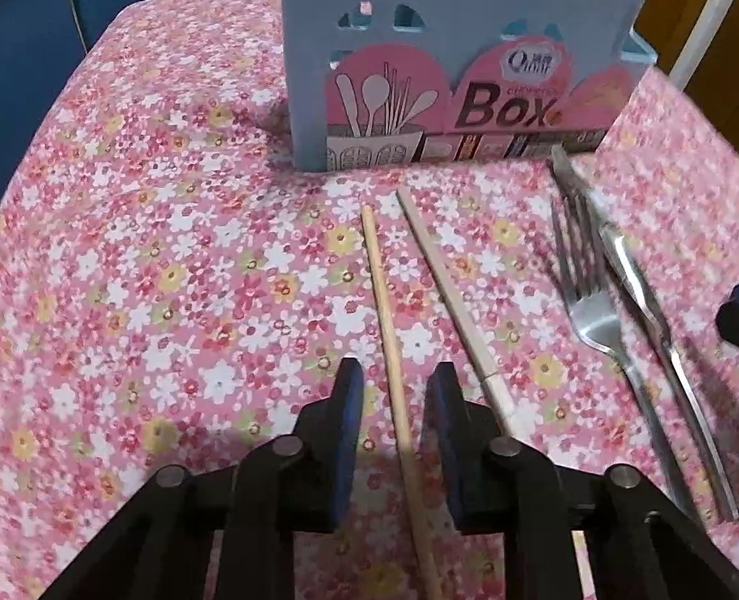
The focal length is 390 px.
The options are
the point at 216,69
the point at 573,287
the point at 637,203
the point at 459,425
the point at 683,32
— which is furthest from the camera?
the point at 683,32

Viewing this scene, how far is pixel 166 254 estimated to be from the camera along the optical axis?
0.479ft

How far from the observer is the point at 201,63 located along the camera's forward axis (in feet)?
0.71

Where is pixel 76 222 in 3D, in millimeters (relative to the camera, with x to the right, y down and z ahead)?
(-145, -35, 151)

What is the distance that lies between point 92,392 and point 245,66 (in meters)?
0.21

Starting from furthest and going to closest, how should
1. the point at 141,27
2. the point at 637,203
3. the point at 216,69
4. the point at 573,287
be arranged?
the point at 141,27 > the point at 216,69 > the point at 637,203 > the point at 573,287

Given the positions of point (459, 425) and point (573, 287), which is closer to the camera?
point (459, 425)

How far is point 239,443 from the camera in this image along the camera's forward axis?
11.6 centimetres

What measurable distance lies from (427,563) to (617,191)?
199 mm

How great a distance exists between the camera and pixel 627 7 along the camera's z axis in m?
0.10

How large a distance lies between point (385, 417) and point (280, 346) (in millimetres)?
42

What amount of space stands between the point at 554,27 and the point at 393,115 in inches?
3.09

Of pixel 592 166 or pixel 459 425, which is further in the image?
pixel 592 166

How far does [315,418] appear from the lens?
0.10m

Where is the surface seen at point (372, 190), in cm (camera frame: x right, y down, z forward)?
(0.1, -4.7, 16.6)

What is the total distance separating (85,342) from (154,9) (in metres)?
0.36

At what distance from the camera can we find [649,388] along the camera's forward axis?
0.13 metres

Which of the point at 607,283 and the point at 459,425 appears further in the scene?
the point at 607,283

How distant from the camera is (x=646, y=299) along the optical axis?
0.472ft

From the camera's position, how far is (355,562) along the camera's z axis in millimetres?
100

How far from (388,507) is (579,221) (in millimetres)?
147

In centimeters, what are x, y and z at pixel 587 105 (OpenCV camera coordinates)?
(11.0, -9.9, 16.0)

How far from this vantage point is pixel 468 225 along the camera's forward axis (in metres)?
0.16
